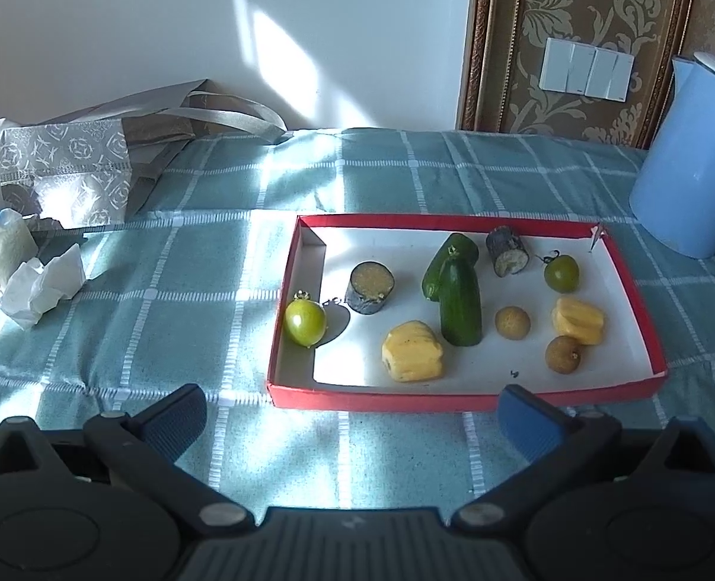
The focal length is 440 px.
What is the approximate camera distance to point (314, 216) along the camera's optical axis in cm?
41.2

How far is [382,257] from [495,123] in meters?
0.390

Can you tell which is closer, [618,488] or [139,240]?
[618,488]

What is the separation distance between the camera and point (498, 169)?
21.11 inches

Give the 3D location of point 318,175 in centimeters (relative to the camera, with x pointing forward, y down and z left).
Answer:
(51.1, -13.6, 4.7)

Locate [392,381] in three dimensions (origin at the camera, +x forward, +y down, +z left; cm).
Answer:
(32.8, 6.9, -2.7)

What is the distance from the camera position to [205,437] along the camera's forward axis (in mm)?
292

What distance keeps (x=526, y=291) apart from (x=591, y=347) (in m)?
0.081

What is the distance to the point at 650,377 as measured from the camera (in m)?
0.287

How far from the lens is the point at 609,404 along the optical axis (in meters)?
0.311

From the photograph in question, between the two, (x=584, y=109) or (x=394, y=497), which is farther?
(x=584, y=109)

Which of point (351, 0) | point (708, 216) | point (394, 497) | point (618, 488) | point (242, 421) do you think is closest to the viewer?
point (618, 488)

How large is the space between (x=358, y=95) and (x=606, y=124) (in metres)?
0.448

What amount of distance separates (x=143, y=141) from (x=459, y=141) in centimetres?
46.0

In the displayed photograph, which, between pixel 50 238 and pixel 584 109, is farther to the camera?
pixel 584 109

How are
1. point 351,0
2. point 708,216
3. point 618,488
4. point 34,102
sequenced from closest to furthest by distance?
point 618,488, point 708,216, point 351,0, point 34,102

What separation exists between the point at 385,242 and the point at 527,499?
36.9cm

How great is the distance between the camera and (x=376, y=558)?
0.173 ft

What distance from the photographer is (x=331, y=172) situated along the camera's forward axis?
51.5 centimetres

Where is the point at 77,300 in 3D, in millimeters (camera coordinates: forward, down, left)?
(376, 12, 278)

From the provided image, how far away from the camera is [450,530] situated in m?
0.059

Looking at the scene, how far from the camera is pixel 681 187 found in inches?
15.96

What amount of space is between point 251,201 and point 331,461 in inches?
11.93
